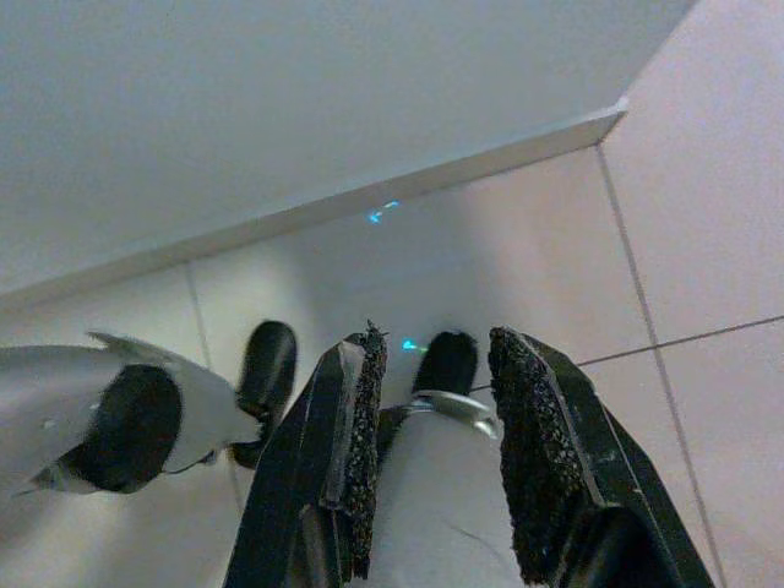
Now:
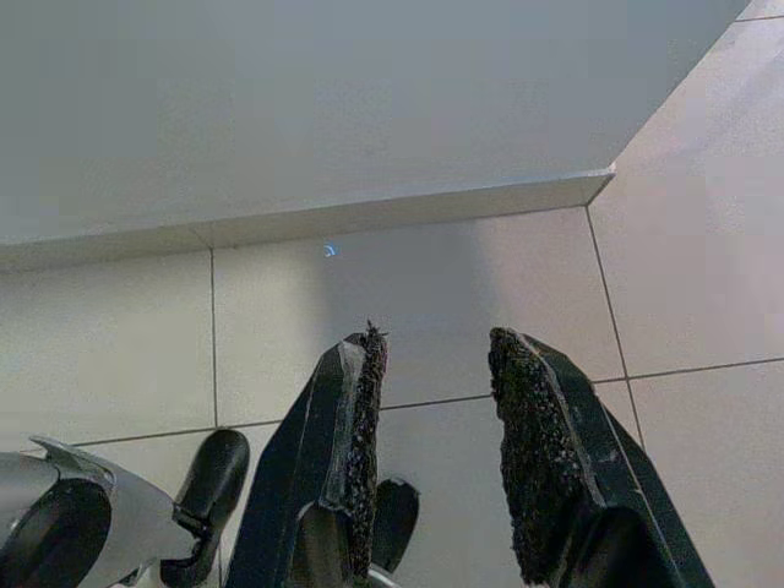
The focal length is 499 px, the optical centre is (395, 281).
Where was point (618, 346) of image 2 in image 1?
[644, 307]
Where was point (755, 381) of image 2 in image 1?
out of view
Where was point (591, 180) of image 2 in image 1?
[598, 122]
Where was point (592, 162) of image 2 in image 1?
[595, 102]
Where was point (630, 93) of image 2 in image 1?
[628, 30]
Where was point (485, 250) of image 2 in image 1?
[482, 216]
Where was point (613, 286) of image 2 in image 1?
[635, 237]
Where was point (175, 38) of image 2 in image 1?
out of view
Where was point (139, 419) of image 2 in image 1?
hidden
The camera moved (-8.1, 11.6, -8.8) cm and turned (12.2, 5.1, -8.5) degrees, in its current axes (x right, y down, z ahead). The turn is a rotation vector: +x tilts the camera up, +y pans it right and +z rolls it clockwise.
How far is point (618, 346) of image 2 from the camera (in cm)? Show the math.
Match in image 1: (644, 307)
Lens distortion: small
Without the rotation = (644, 307) rotated by (-12.2, -5.1, 8.5) degrees = (585, 447)
Disparity in y = 447 - 346 = 101 px
Pixels from centre = 447 - 281 = 166 px
Depth = (focal length * move down - pixels from centre * move ahead) / disparity = (499 * 11.6 - 166 * (-8.8)) / 101 = (5788.4 - (-1460.8)) / 101 = 7249.2 / 101 = 71.8 cm
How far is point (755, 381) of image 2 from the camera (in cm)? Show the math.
Match in image 1: out of view, so can't triangulate
Depth ≈ 70.0 cm
